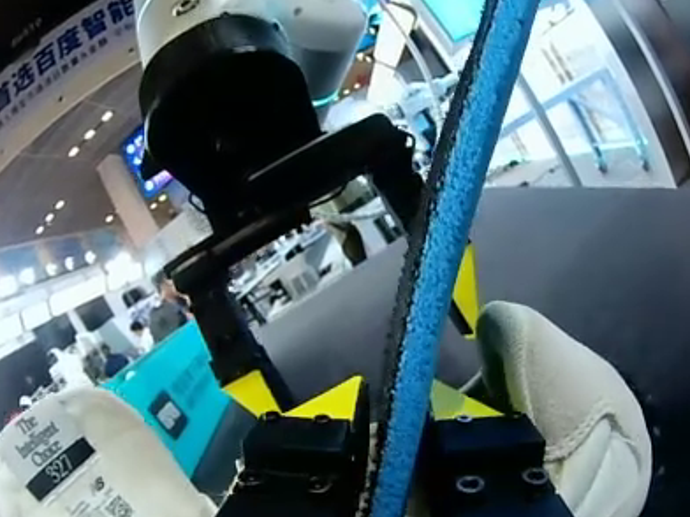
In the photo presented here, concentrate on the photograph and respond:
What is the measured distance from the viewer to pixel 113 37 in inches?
193.07

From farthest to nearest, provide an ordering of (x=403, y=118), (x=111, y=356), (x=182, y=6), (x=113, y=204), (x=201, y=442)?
1. (x=113, y=204)
2. (x=111, y=356)
3. (x=403, y=118)
4. (x=201, y=442)
5. (x=182, y=6)

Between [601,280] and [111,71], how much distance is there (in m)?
7.170

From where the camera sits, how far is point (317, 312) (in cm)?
78.3

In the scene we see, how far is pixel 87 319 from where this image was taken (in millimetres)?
5105

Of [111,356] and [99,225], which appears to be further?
[99,225]

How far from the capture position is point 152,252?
20.439 feet

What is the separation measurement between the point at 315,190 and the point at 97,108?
24.010ft

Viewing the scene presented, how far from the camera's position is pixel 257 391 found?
15.1cm

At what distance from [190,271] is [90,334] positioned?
6200 millimetres

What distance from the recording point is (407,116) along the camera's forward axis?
2765 mm

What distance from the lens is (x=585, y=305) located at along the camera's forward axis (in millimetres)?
249

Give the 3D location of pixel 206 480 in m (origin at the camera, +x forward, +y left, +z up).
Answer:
(0.358, 0.169, -0.259)

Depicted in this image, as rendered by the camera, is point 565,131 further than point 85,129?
No

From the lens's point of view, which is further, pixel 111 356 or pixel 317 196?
pixel 111 356

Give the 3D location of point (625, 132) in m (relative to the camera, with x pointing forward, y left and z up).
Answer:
(2.009, -2.002, 0.900)

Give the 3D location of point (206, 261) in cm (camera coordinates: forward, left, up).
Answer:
(17.1, 6.7, -0.2)

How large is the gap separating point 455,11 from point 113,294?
6.264 meters

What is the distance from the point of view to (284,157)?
16.3cm

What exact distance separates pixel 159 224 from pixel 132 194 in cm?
81.4

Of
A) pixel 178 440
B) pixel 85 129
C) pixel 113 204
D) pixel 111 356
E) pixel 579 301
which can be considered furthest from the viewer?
pixel 113 204

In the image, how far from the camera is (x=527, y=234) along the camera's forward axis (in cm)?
44.5

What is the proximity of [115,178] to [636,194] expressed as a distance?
7670 mm
